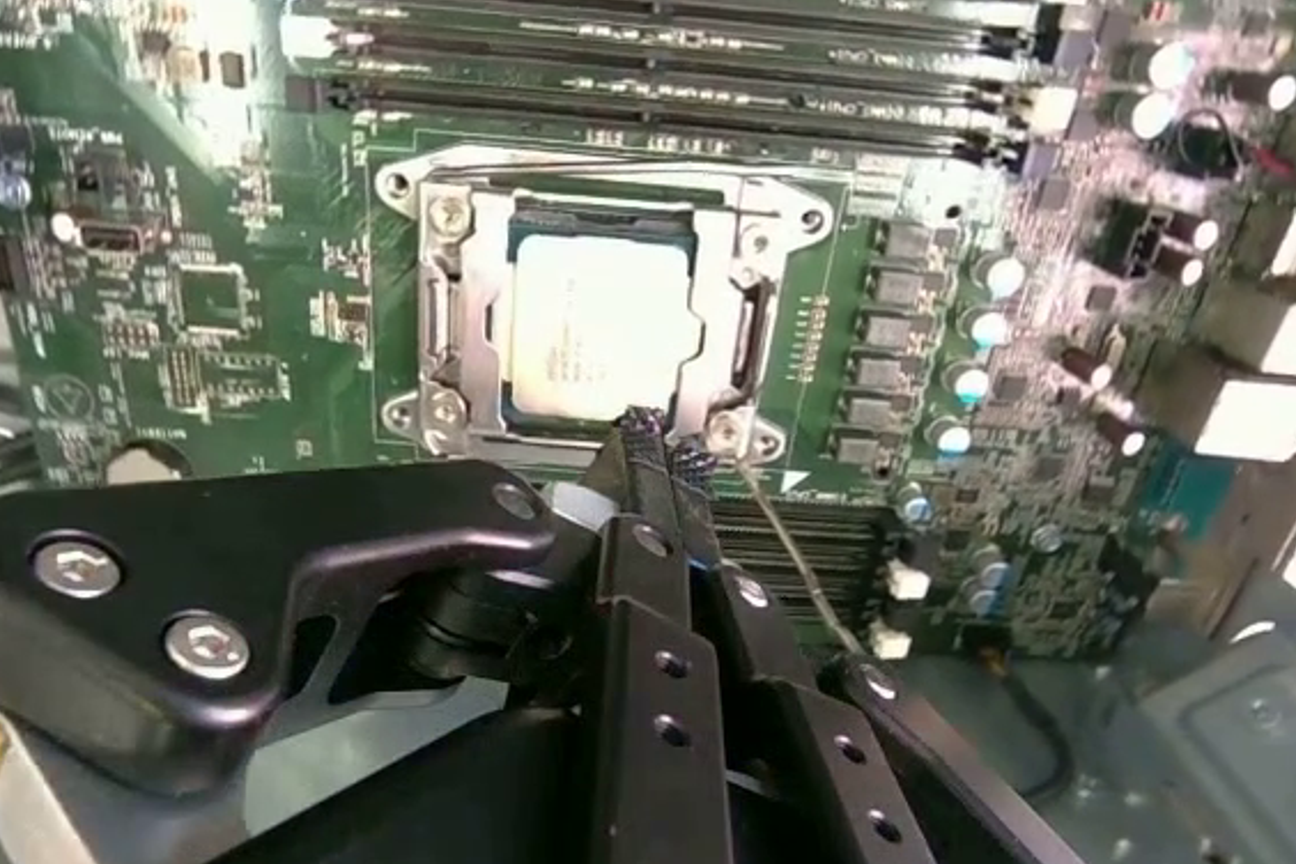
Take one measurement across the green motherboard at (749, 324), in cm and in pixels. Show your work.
True span ≈ 28.7 cm
Edges: (12, 324), (1202, 324)
Span in pixels = 1202 - 12 = 1190 px
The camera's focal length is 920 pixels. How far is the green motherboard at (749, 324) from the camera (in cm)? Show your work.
Distance from the camera = focal length · true span / span in pixels = 920 · 28.7 / 1190 = 22.2 cm
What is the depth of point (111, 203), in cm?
20.5
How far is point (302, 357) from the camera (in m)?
0.22
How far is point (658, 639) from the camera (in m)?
0.10
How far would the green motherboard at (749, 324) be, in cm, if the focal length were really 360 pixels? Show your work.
Distance from the camera = focal length · true span / span in pixels = 360 · 28.7 / 1190 = 8.7 cm
